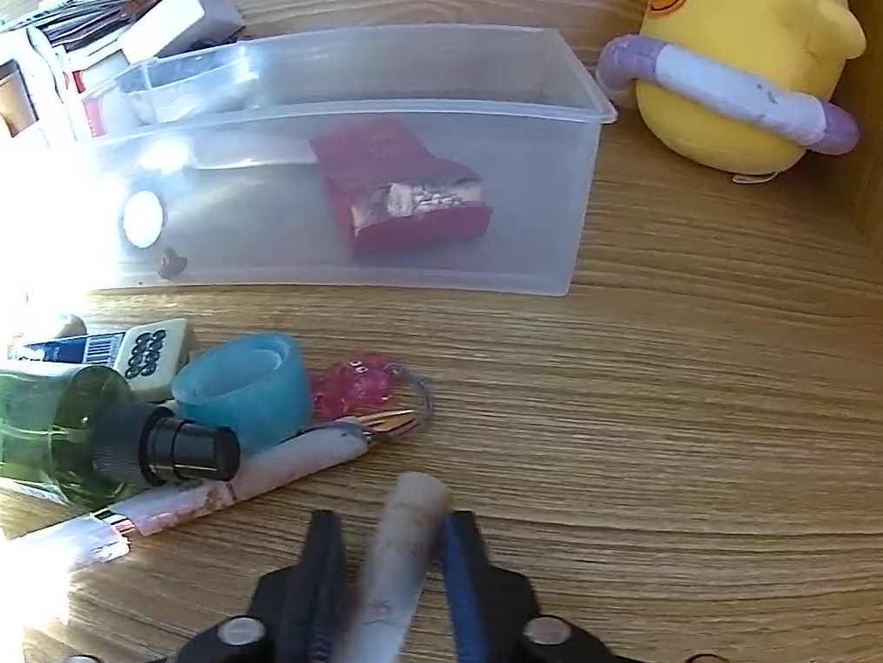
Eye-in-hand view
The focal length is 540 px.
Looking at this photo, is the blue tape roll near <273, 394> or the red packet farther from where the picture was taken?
the red packet
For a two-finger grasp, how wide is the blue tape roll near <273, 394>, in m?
0.035 m
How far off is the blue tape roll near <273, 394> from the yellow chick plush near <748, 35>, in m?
0.271 m
